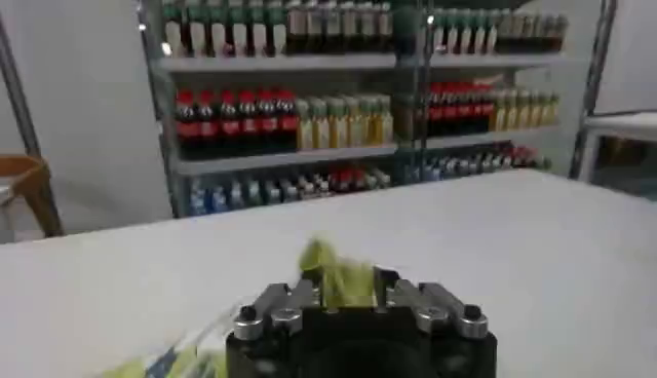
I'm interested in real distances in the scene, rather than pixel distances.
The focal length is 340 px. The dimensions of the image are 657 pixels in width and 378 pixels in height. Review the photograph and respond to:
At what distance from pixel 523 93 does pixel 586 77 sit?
0.945 m

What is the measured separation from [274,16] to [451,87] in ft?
2.777

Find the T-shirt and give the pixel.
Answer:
[338, 269]

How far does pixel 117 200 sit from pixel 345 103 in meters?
1.261

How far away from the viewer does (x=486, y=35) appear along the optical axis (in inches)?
60.57

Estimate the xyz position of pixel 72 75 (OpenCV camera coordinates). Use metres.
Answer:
(-1.157, -0.529, 1.510)

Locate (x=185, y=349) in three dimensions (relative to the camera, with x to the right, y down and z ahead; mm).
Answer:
(-126, 137, 294)

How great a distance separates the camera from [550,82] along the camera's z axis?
6.911 ft

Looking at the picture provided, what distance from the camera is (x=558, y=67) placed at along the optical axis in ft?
6.891

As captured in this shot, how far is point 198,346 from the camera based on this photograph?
0.297 metres

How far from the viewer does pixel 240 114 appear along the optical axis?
1.262m

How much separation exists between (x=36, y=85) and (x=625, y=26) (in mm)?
3567

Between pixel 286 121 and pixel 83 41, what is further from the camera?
pixel 83 41

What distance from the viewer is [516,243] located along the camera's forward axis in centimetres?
45.9

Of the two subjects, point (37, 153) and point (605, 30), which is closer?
point (37, 153)

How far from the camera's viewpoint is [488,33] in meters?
1.533

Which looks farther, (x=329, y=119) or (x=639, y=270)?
(x=329, y=119)

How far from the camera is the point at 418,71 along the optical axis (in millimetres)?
1321
